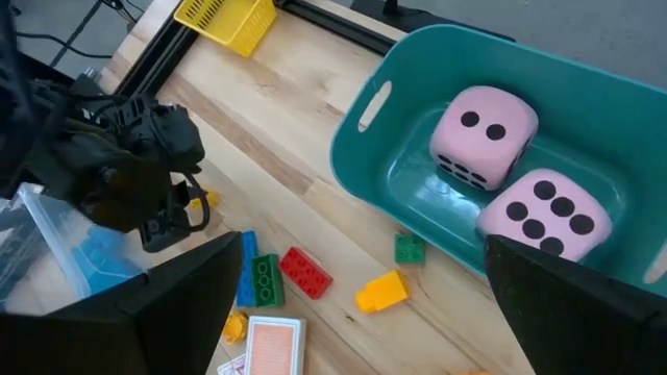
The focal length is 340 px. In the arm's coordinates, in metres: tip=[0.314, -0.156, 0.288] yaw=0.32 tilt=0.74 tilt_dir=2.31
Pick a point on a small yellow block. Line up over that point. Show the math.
Small yellow block: at (386, 292)
Going straight down, the gripper lands at: (437, 282)
Error right in the picture: about -0.052 m
Error up in the picture: about -0.010 m
Picture right, in the arm's axes = (cos(yaw), sin(yaw)) = (cos(0.32), sin(0.32)) = (0.949, 0.315)
Picture up, in the arm's axes = (-sin(yaw), cos(yaw)) = (-0.315, 0.949)
Move = error right * picture right + error up * picture up = -0.052 * (0.949, 0.315) + (-0.010) * (-0.315, 0.949) = (-0.046, -0.026) m
Goal = tip + move = (0.314, -0.156) + (-0.046, -0.026) = (0.268, -0.182) m
Length of the move = sqrt((-0.046)^2 + (-0.026)^2) = 0.053 m
Lined up already (within 0.02 m)? 0.053 >= 0.02, so no
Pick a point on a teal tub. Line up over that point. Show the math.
Teal tub: at (600, 140)
Going straight down, the gripper lands at: (437, 282)
Error right in the picture: about 0.164 m
Error up in the picture: about 0.127 m
Picture right, in the arm's axes = (cos(yaw), sin(yaw)) = (cos(0.32), sin(0.32)) = (0.949, 0.315)
Picture up, in the arm's axes = (-sin(yaw), cos(yaw)) = (-0.315, 0.949)
Move = error right * picture right + error up * picture up = 0.164 * (0.949, 0.315) + 0.127 * (-0.315, 0.949) = (0.116, 0.172) m
Goal = tip + move = (0.314, -0.156) + (0.116, 0.172) = (0.430, 0.016) m
Length of the move = sqrt(0.116^2 + 0.172^2) = 0.207 m
Lined up already (within 0.02 m)? 0.207 >= 0.02, so no
